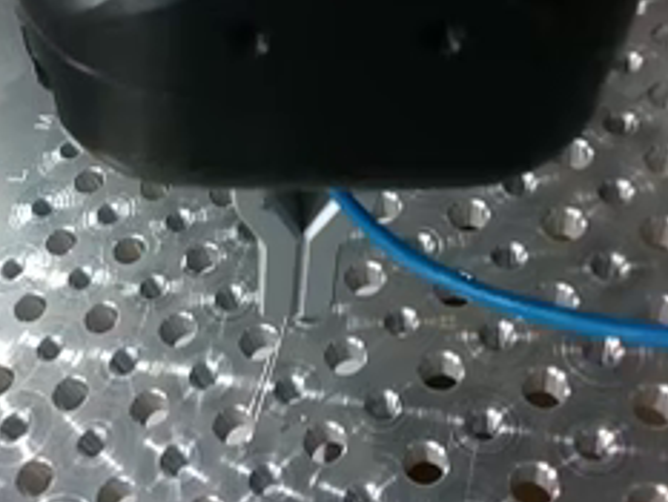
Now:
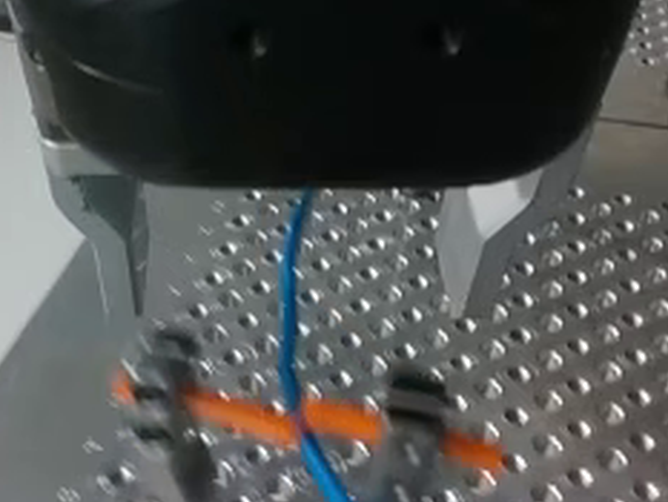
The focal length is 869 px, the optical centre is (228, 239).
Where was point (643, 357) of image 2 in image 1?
out of view
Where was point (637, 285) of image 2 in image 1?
out of view
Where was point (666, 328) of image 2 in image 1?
out of view
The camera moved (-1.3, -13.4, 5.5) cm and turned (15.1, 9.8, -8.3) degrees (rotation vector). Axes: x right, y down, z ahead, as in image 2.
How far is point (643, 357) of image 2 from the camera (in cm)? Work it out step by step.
Same point in image 1: out of view, so can't triangulate
Estimated depth ~ 32.0 cm
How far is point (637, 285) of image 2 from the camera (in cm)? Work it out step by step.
Same point in image 1: out of view, so can't triangulate
Estimated depth ~ 34.9 cm
